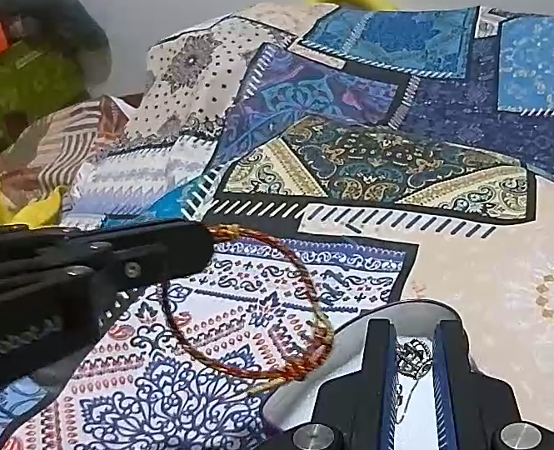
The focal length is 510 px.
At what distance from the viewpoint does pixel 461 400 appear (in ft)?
0.280

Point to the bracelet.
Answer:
(253,375)

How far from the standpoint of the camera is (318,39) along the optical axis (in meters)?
0.764

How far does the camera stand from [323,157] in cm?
41.1

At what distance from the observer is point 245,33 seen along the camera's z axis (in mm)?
720

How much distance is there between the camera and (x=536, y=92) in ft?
1.985

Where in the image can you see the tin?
(296, 405)

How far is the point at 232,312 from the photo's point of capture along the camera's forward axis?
0.325 m

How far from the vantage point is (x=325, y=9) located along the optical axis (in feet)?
2.817

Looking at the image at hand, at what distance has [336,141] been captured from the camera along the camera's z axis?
1.393 ft

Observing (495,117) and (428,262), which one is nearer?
(428,262)

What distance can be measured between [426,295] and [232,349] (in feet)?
0.390

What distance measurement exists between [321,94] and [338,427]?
0.584 metres

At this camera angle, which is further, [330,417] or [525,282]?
[525,282]

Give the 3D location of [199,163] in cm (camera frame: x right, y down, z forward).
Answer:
(-9.3, -7.1, 60.2)

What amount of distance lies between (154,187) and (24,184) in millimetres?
606

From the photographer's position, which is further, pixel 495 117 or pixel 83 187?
pixel 83 187

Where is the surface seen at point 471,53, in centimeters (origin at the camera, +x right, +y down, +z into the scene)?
(28.4, -26.0, 70.4)

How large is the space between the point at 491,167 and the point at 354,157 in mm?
110

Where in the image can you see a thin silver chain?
[416, 359]
